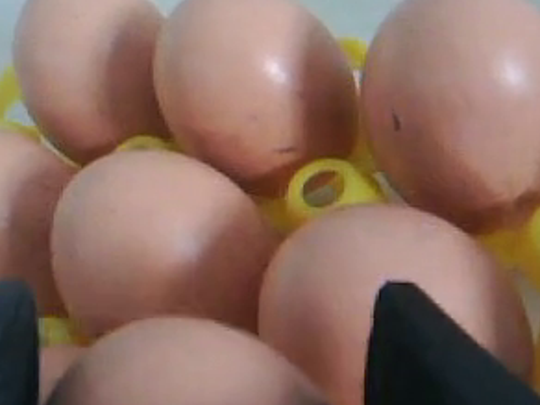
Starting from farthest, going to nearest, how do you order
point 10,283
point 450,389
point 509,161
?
point 509,161
point 10,283
point 450,389

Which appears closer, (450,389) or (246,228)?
(450,389)

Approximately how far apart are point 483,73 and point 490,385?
0.267 feet

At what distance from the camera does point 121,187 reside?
17.4 centimetres

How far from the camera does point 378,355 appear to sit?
0.379 ft

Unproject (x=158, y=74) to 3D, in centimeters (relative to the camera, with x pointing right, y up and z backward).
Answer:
(-2.5, 2.8, -19.7)

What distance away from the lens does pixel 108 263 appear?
0.559 feet

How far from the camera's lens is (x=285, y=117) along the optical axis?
0.19 meters

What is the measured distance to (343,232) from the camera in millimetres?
154

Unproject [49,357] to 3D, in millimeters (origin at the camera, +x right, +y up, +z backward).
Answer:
(-38, -27, -159)

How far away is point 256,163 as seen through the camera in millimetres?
194

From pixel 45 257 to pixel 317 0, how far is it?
0.14 m

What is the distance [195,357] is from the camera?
0.338 ft

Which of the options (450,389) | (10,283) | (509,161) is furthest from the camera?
(509,161)

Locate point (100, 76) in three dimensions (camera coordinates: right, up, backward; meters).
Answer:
(-0.040, 0.030, -0.213)

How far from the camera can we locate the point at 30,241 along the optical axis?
19.6 centimetres

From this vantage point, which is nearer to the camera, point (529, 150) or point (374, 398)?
point (374, 398)

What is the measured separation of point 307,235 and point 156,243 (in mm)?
31

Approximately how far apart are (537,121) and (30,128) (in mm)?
127

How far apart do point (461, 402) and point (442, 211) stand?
0.09m

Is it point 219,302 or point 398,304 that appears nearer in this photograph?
point 398,304

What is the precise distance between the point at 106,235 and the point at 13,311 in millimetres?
66

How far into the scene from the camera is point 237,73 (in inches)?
7.35
